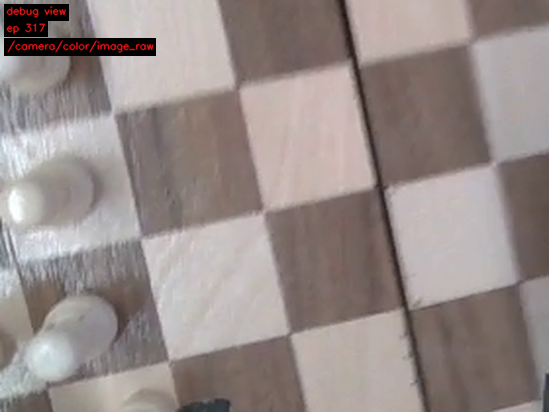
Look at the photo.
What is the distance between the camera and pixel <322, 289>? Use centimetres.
21
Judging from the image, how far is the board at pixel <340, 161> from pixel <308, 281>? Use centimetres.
3
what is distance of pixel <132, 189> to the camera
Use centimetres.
21
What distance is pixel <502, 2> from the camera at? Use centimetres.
20
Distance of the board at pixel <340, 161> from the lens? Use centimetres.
20
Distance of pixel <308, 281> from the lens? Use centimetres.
21
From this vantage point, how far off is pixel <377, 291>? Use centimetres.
21
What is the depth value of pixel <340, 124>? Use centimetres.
20
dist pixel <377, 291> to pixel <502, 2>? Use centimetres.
8
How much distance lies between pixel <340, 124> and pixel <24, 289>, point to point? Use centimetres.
8
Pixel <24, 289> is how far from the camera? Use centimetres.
21
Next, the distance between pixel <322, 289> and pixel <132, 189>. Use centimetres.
5
